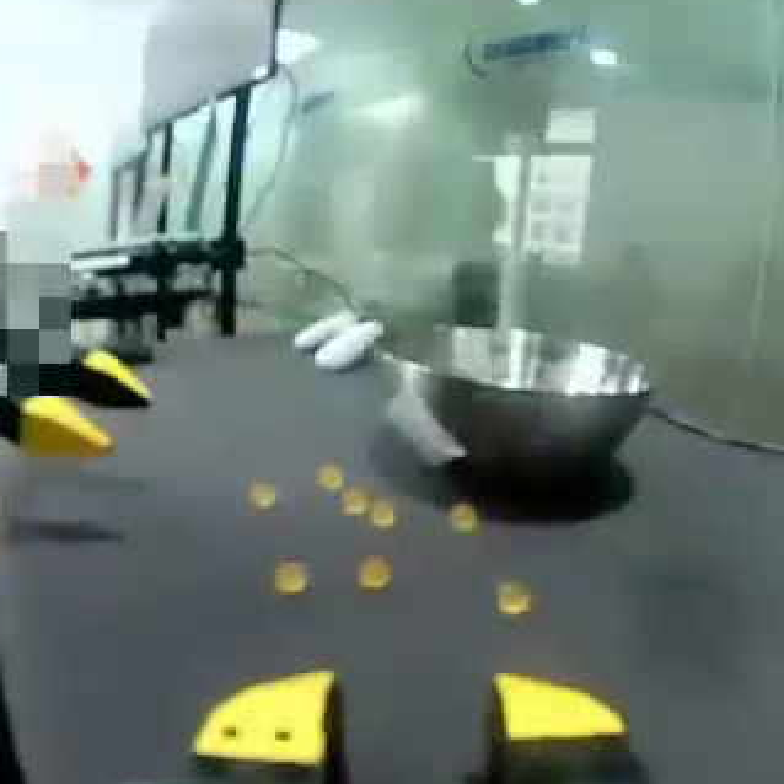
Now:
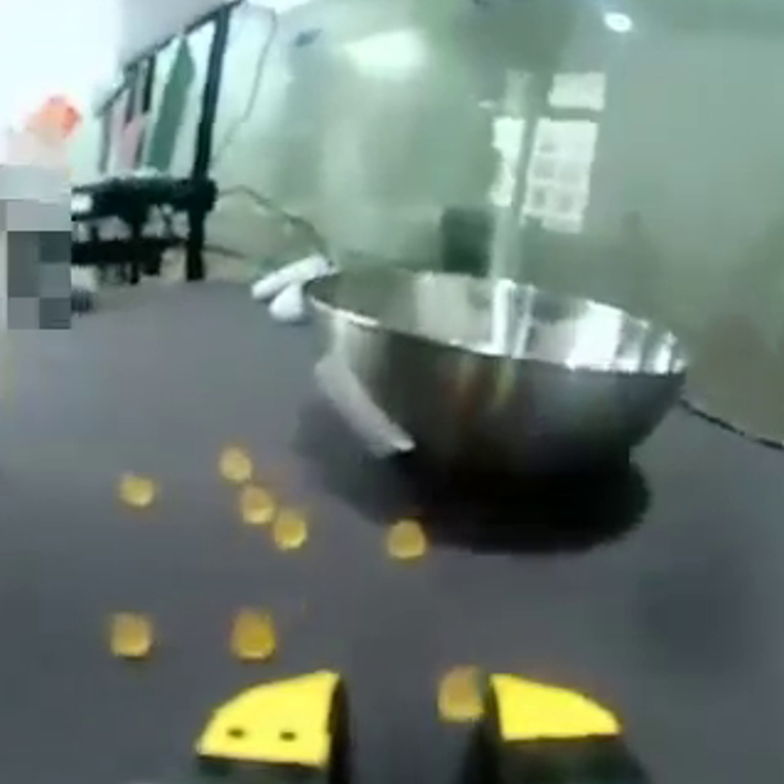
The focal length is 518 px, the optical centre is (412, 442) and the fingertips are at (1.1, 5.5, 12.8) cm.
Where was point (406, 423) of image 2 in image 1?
[461, 439]
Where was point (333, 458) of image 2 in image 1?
[399, 470]
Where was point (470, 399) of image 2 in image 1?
[501, 421]
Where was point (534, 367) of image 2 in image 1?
[541, 395]
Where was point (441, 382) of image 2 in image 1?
[481, 410]
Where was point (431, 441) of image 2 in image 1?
[477, 450]
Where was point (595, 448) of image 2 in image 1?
[583, 454]
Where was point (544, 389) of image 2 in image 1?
[548, 411]
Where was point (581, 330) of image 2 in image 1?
[575, 366]
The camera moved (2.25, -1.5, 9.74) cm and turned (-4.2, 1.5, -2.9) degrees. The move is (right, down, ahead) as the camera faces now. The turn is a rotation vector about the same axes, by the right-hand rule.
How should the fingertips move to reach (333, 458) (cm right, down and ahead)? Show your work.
In image 1: (399, 470)
Lens distortion: small
Without the rotation = (399, 470) rotated by (4.2, -1.5, 2.9) degrees = (385, 431)
Disparity in x = 385 - 333 = 52 px
Pixels from centre = 385 - 412 = -27 px
Depth = (focal length * move right - pixels from centre * move ahead) / disparity = (518 * 2.25 - (-27) * 9.74) / 52 = (1165.5 - (-262.98)) / 52 = 1428.48 / 52 = 27.5 cm
Right of the camera = (x - centre x) * depth / focal length = (333 - 412) * 27.5 / 518 = -4.2 cm
Down from the camera = (y - centre y) * depth / focal length = (458 - 442) * 27.5 / 518 = 0.8 cm
From the fingertips = (right, down, depth) - fingertips = (-4.2, 0.8, 27.5) - (1.1, 5.5, 12.8) = (-5.3, -4.7, 14.7) cm
Would closing now pinch that exact spot? no
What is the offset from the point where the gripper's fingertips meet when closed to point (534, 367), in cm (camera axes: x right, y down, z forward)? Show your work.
In image 1: (541, 395)
Lens distortion: small
Without the rotation = (541, 395) rotated by (4.2, -1.5, 2.9) degrees = (531, 363)
Disparity in y = 363 - 367 = -4 px, too small to triangulate
Depth: about 16.8 cm
Right of the camera: about 4.1 cm
Down from the camera: about -2.5 cm
From the fingertips = (right, down, depth) - fingertips = (4.1, -2.5, 16.8) - (1.1, 5.5, 12.8) = (3.0, -8.0, 4.0) cm
Would closing now pinch that exact spot? no
